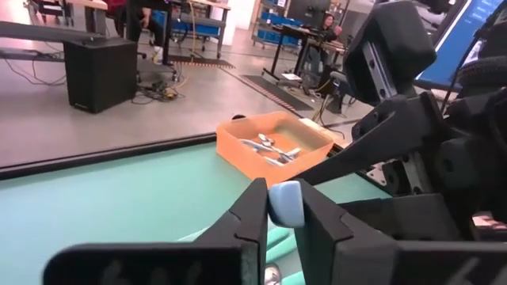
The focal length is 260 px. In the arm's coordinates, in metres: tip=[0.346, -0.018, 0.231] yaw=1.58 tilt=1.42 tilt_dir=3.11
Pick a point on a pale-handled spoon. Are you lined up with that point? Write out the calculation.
Pale-handled spoon: pixel (286, 203)
Spot straight below the gripper: below the picture
Gap right in the picture ≈ -0.002 m
Gap up in the picture ≈ -0.021 m (as if seen from straight overhead; perspective puts the point's pixel above the landing spot)
Picture right, in the arm's axes = (cos(yaw), sin(yaw)) = (cos(1.58), sin(1.58)) = (-0.009, 1.000)
Picture up, in the arm's axes = (-sin(yaw), cos(yaw)) = (-1.000, -0.009)
Move = gap right × picture right + gap up × picture up = -0.002 × (-0.009, 1.000) + (-0.021) × (-1.000, -0.009) = (0.021, -0.002) m
New position = tip + move = (0.346, -0.018) + (0.021, -0.002) = (0.367, -0.020) m
Distance to move = √(0.021² + (-0.002)²) = 0.021 m
Lined up (within 0.02 m)? 0.021 ≥ 0.02, so no
